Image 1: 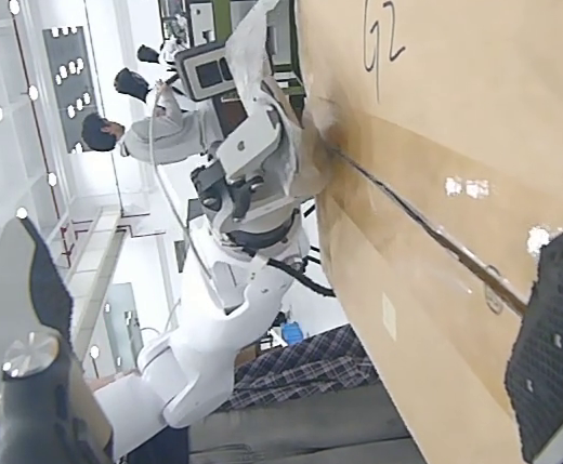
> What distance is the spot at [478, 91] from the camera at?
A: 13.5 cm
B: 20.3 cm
A
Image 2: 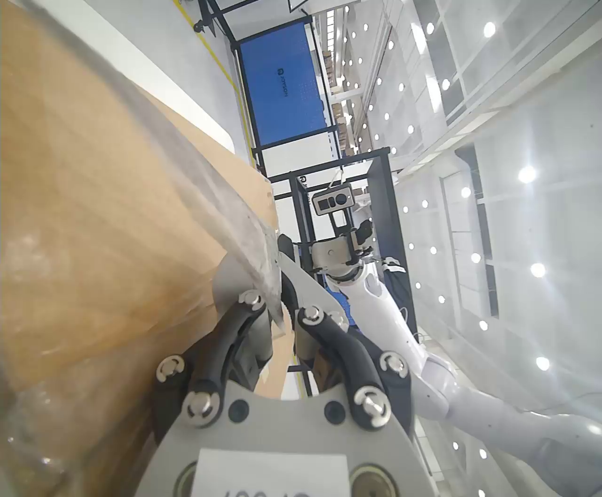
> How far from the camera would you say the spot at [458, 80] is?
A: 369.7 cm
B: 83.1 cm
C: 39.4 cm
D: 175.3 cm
A
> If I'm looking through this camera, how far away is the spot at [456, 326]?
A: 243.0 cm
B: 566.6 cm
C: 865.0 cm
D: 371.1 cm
B
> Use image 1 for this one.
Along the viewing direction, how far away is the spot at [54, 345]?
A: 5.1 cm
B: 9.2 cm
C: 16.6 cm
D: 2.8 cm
B
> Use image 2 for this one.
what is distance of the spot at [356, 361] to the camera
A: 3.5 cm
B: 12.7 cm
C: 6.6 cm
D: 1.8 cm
C
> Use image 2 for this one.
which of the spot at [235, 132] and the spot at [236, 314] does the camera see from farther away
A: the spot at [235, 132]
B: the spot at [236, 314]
A
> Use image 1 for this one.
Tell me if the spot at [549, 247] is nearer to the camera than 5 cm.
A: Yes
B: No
B
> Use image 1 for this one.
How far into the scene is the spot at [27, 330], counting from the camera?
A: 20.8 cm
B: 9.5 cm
B
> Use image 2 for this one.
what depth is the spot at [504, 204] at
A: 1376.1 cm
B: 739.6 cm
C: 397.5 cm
C
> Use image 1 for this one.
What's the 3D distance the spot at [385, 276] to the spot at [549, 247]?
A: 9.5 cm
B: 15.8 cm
B
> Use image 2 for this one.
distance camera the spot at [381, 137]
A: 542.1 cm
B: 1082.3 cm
A
